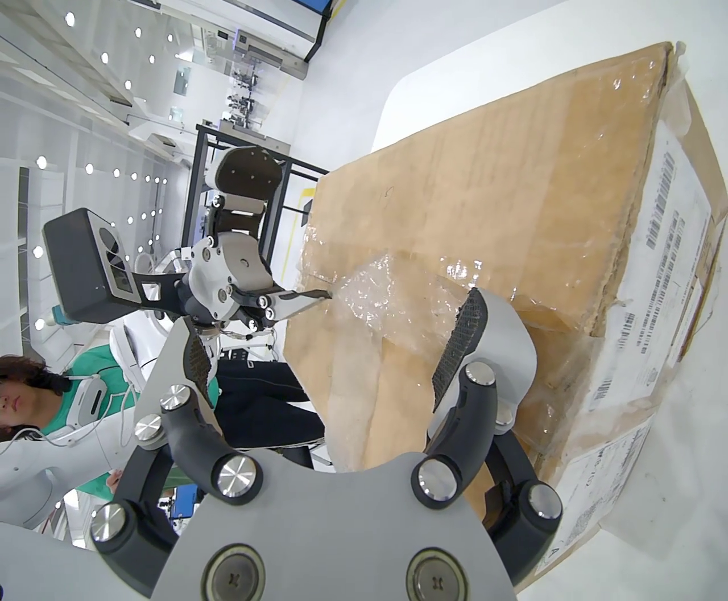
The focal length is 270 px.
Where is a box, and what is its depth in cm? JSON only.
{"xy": [577, 197], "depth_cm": 8.9}
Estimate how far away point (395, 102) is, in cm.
51.9
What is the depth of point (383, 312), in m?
0.179
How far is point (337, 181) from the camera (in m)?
0.286
